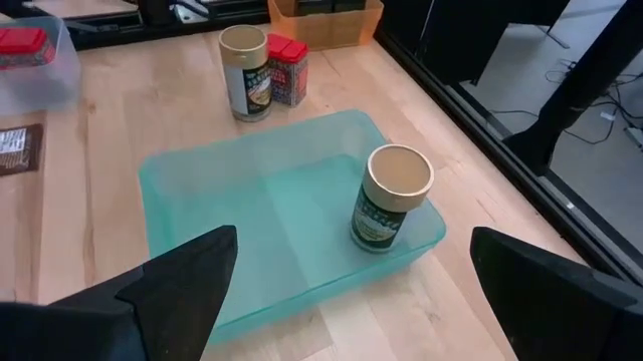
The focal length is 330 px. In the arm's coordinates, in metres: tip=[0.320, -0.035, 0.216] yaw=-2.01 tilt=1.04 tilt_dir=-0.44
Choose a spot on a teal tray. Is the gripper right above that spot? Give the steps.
Teal tray: pixel (268, 182)
Going straight down, the gripper lands: below the picture
Error right in the picture ≈ -0.075 m
Error up in the picture ≈ 0.196 m
Picture right, in the arm's axes = (cos(yaw), sin(yaw)) = (cos(-2.01), sin(-2.01)) = (-0.425, -0.905)
Picture up, in the arm's axes = (-sin(yaw), cos(yaw)) = (0.905, -0.425)
Move = error right × picture right + error up × picture up = -0.075 × (-0.425, -0.905) + 0.196 × (0.905, -0.425) = (0.209, -0.015) m
New position = tip + move = (0.320, -0.035) + (0.209, -0.015) = (0.529, -0.050) m
Distance to move = √(0.209² + (-0.015)²) = 0.210 m
Lined up (within 0.02 m)? 0.210 ≥ 0.02, so no
